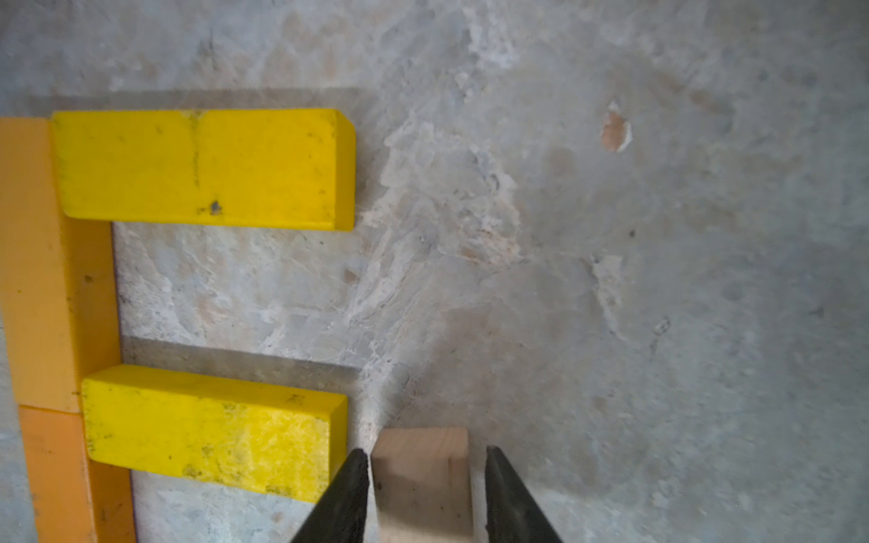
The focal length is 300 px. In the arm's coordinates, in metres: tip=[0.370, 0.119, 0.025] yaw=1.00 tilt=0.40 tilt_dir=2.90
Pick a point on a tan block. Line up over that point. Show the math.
Tan block: at (423, 478)
Going straight down, the gripper lands at: (423, 462)
Gap right in the image ≈ 0.001 m
Gap up in the image ≈ 0.001 m
Image right, in the arm's axes = (cos(yaw), sin(yaw)) = (cos(1.00), sin(1.00)) = (0.540, 0.841)
Image up, in the arm's axes = (-sin(yaw), cos(yaw)) = (-0.841, 0.540)
Move = gap right × image right + gap up × image up = 0.001 × (0.540, 0.841) + 0.001 × (-0.841, 0.540) = (0.000, 0.001) m
New position = tip + move = (0.370, 0.119) + (0.000, 0.001) = (0.370, 0.120) m
Distance to move = √(0.000² + 0.001²) = 0.001 m
Already lined up (within 0.02 m)? 0.001 < 0.02, so yes
